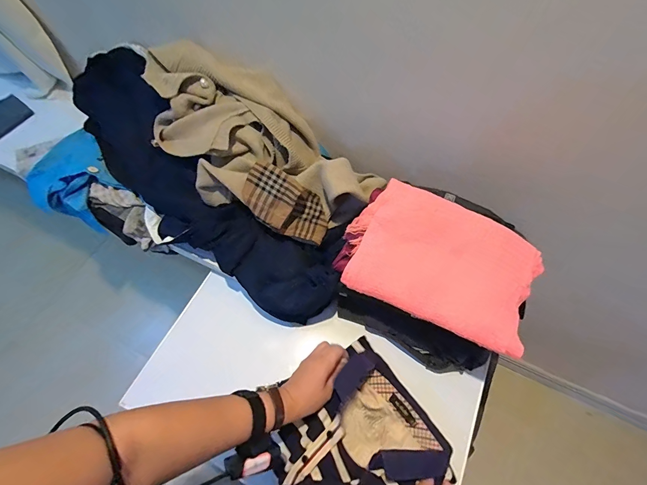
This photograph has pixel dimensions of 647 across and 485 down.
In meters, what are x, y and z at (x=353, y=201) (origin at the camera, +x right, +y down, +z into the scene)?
(0.059, -0.081, 0.630)

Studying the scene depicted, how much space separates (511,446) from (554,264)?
2.306 ft

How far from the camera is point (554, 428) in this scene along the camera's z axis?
119.4 centimetres

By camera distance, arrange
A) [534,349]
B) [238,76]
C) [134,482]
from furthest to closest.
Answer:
[534,349], [238,76], [134,482]

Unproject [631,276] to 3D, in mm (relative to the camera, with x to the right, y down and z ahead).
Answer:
(1101, 120, 1138)

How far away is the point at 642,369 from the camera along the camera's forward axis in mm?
1150

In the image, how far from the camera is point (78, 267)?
1.482m

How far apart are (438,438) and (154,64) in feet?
2.658

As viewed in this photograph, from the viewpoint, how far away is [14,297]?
5.023 feet

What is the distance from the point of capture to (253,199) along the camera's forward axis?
584 mm

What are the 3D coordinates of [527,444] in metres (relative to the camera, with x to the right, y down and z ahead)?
(0.757, 0.749, 1.181)

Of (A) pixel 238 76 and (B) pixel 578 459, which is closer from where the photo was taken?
(A) pixel 238 76

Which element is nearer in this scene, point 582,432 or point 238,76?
point 238,76

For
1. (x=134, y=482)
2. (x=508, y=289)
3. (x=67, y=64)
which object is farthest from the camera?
(x=67, y=64)

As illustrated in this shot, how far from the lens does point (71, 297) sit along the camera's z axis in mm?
1540

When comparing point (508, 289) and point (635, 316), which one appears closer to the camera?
point (508, 289)

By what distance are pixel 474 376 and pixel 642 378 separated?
105.8cm

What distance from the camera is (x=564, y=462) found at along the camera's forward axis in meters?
1.141

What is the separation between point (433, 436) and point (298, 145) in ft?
1.891

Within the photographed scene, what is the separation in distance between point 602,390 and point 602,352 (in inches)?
5.49

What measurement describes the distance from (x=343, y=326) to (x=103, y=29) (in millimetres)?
1043

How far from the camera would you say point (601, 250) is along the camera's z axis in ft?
3.787

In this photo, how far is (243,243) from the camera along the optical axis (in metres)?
0.619
